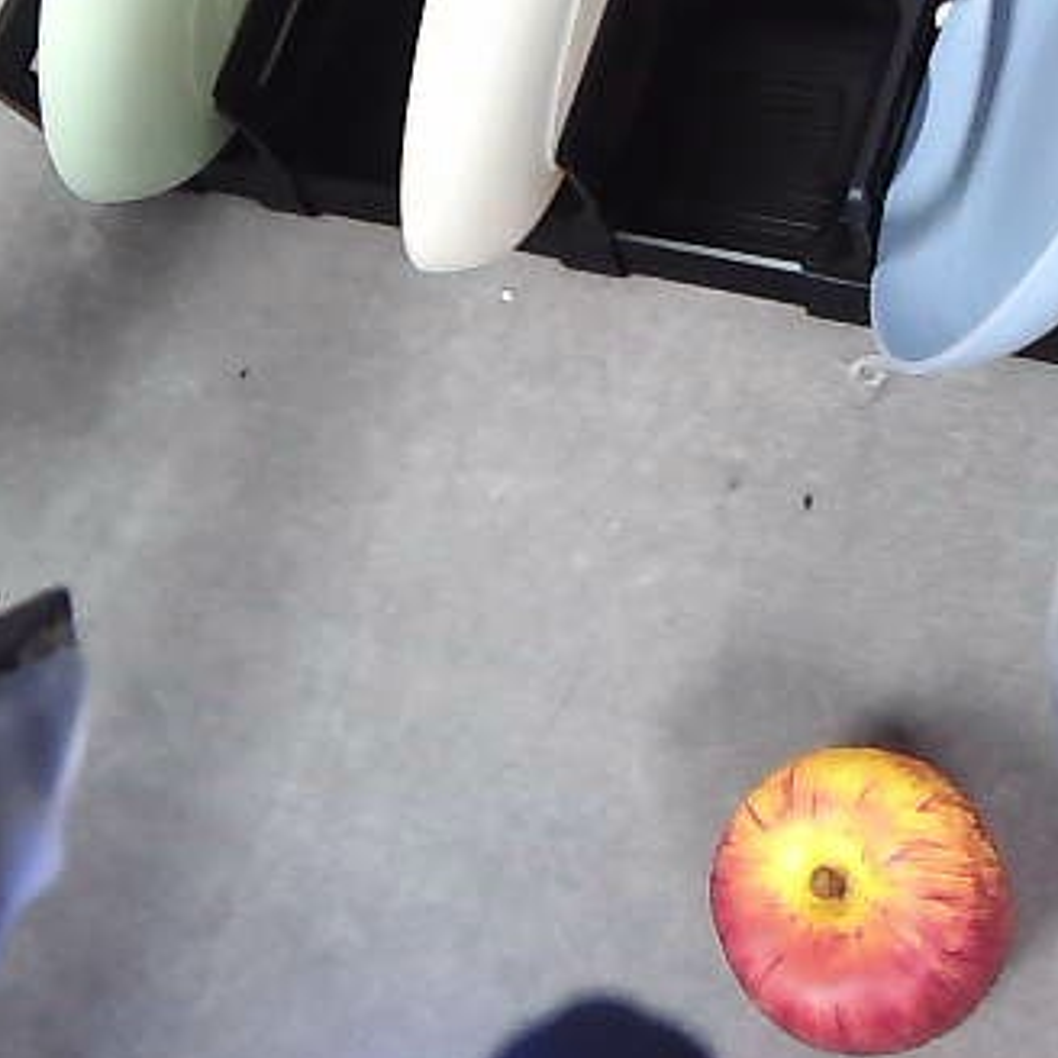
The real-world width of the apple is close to 70 mm.
